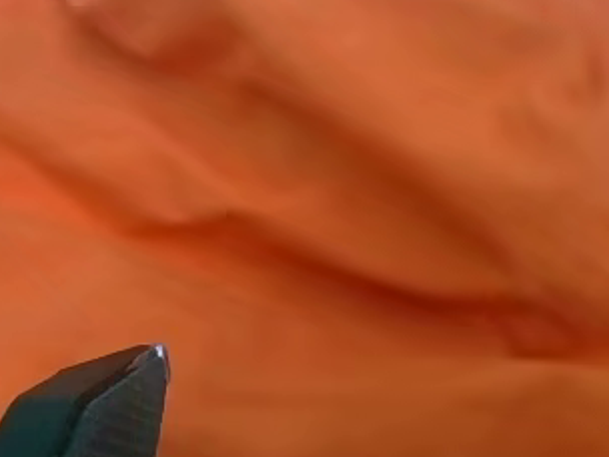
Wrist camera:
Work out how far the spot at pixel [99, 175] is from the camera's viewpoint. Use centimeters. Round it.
18 cm
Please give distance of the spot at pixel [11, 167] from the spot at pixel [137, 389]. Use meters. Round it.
0.12 m
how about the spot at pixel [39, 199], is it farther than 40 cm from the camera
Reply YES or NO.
NO
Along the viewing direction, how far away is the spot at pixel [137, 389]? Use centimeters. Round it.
9 cm
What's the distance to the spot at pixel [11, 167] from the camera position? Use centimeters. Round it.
19 cm
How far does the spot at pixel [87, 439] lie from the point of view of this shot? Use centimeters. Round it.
7 cm
